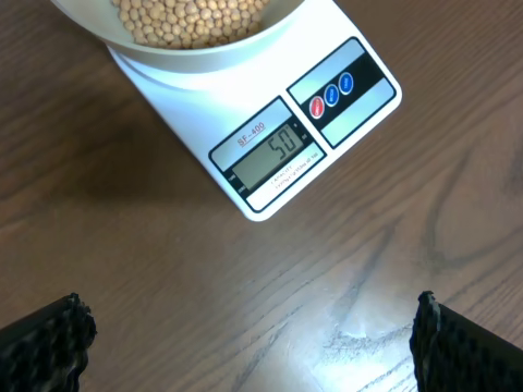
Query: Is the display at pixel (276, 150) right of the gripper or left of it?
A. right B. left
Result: A
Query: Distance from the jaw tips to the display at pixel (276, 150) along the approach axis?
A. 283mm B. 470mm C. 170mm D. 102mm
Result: C
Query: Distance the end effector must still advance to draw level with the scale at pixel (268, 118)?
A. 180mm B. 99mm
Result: A
